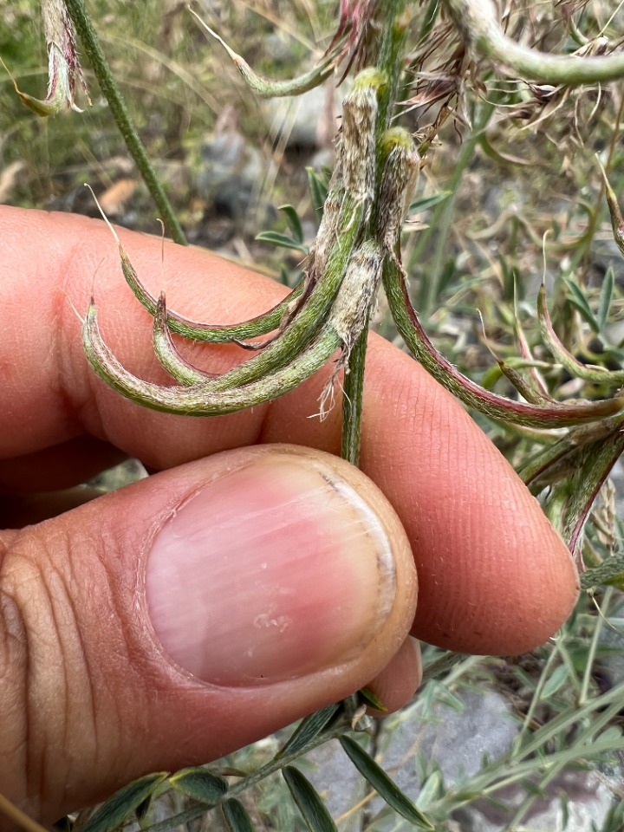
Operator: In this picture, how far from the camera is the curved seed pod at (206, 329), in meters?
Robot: ~0.063 meters
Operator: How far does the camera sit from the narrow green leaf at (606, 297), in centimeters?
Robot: ~9.0 centimeters
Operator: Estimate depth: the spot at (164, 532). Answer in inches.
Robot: ~3.0 inches
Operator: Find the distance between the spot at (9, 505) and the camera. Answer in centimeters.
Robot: ~10.3 centimeters
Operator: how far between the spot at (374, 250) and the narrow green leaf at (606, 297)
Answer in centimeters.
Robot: ~4.2 centimeters
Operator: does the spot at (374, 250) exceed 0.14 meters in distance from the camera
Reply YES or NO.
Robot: NO
